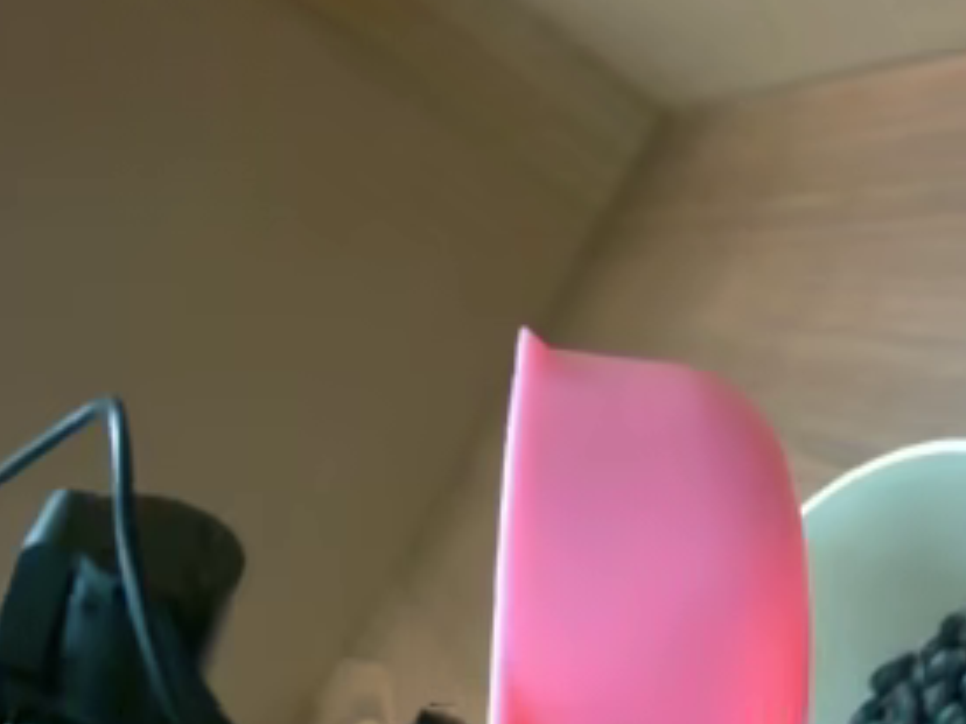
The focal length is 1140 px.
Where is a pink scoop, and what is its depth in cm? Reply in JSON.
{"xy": [649, 634], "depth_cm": 12.1}
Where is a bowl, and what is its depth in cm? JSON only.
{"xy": [953, 522], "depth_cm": 33.2}
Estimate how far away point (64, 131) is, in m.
0.943
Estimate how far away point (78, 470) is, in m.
0.965
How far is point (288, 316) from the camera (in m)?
1.005
